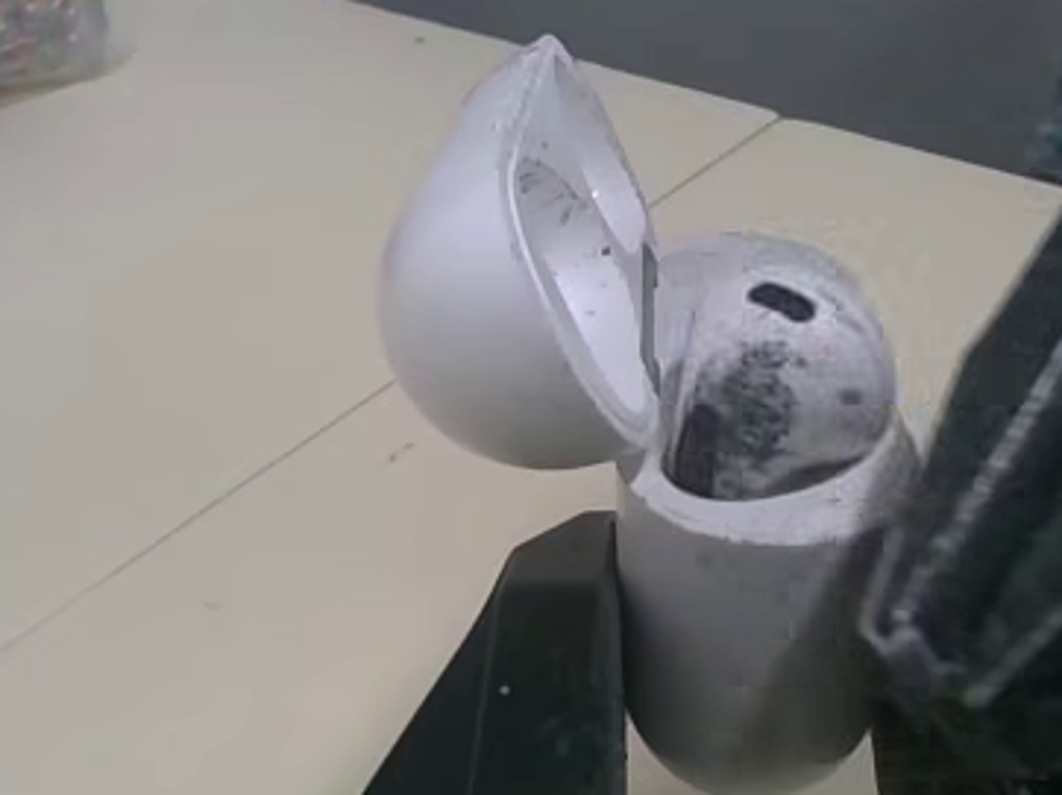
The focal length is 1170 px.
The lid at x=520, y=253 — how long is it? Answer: 2.7 cm, roughly.
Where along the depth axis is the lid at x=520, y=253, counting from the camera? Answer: Depth: 6.4 cm.
